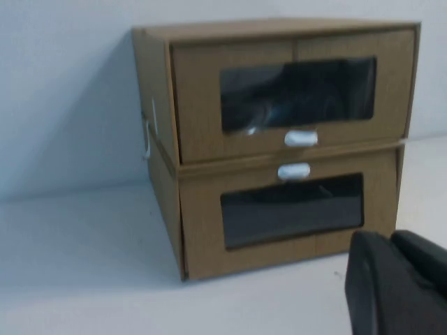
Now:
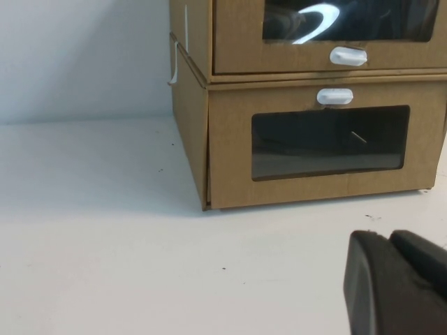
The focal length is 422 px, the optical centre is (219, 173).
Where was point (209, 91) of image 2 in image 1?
[179, 179]
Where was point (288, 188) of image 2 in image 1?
[261, 255]
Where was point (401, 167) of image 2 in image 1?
[362, 224]
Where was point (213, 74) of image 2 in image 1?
[181, 164]
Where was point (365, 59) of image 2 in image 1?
[316, 139]
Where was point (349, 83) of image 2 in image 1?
[305, 159]
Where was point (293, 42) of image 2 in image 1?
[251, 132]
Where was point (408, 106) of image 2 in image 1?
[361, 172]
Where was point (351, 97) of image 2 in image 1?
[308, 171]
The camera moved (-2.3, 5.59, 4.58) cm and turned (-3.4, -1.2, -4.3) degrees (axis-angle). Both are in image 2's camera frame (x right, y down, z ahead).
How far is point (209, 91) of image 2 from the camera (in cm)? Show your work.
Same point in image 1: (179, 179)
Lens distortion: small
Corrected for the turn = (179, 179) rotated by (3.4, 1.2, 4.3) degrees = (188, 151)
Shift in y = 151 − 91 = 60 px
Pixels from centre = 151 − 173 = -22 px
Depth = (focal length × move down − pixels from centre × move ahead) ÷ shift = (422 × 5.59 − (-22) × 4.58) ÷ 60 = (2358.98 − (-100.76)) ÷ 60 = 2459.74 ÷ 60 = 41.0 cm
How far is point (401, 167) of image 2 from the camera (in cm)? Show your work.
Same point in image 1: (362, 224)
Lens distortion: small
Corrected for the turn = (362, 224) rotated by (3.4, 1.2, 4.3) degrees = (368, 210)
Shift in y = 210 − 167 = 43 px
Pixels from centre = 210 − 173 = 37 px
Depth = (focal length × move down − pixels from centre × move ahead) ÷ shift = (422 × 5.59 − 37 × 4.58) ÷ 43 = (2358.98 − 169.46) ÷ 43 = 2189.52 ÷ 43 = 50.9 cm
